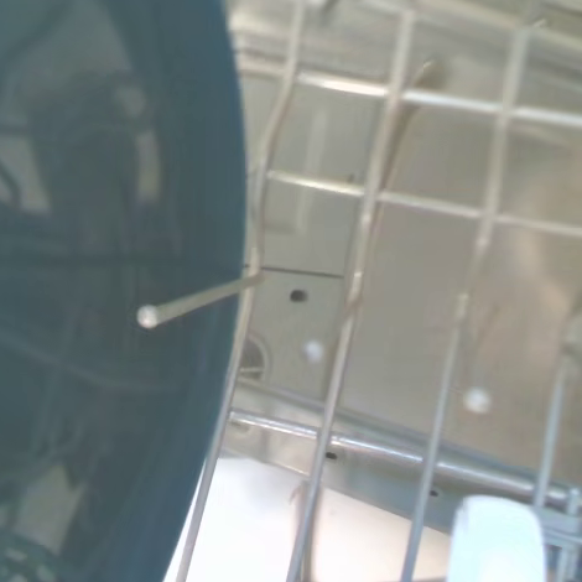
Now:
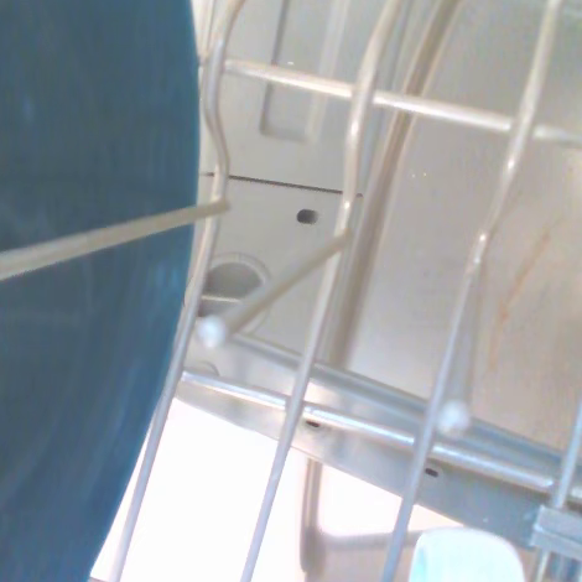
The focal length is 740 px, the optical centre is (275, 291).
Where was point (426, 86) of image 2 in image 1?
[389, 185]
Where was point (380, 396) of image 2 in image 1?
[389, 432]
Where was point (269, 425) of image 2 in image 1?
[297, 459]
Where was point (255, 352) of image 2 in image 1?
[285, 401]
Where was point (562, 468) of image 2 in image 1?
[539, 475]
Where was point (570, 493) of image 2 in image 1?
[547, 494]
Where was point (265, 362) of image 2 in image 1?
[294, 409]
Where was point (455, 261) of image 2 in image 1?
[422, 332]
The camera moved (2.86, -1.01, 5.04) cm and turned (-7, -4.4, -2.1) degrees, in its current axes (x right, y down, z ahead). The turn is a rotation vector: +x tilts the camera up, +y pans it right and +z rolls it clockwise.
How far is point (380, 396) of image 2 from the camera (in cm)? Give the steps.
In image 1: (389, 432)
Lens distortion: small
Without the rotation = (389, 432) rotated by (7, 4.4, 2.1) degrees = (442, 346)
Shift in x = 442 - 380 = 62 px
Pixels from centre = 442 - 275 = 167 px
Depth = (focal length · move right - pixels from centre · move ahead) / shift = (740 · 2.86 - 167 · 5.04) / 62 = (2116.4 - 841.68) / 62 = 1274.72 / 62 = 20.6 cm
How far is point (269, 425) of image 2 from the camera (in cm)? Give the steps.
In image 1: (297, 459)
Lens distortion: small
Without the rotation = (297, 459) rotated by (7, 4.4, 2.1) degrees = (349, 368)
Shift in x = 349 - 269 = 80 px
Pixels from centre = 349 - 275 = 74 px
Depth = (focal length · move right - pixels from centre · move ahead) / shift = (740 · 2.86 - 74 · 5.04) / 80 = (2116.4 - 372.96) / 80 = 1743.44 / 80 = 21.8 cm
